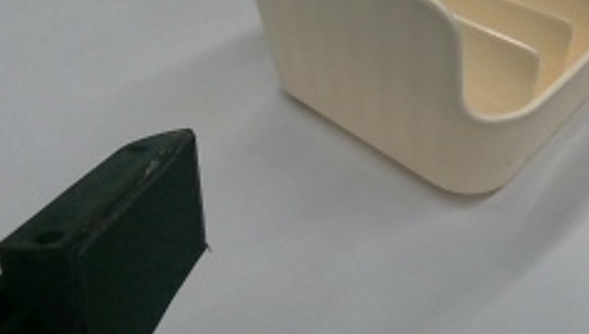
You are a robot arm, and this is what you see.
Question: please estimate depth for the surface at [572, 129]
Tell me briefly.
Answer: Estimated at 23.2 cm.

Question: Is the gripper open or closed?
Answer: Can't tell, only one finger is clearly visible

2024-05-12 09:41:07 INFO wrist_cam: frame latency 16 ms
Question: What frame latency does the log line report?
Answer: The log line reports a frame latency of 16 ms.

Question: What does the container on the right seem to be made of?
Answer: It seems to be made of smooth, hard plastic.

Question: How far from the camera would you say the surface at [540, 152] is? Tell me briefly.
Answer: That's 22.5 cm.

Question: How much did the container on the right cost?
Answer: I can't tell its price from the photo.

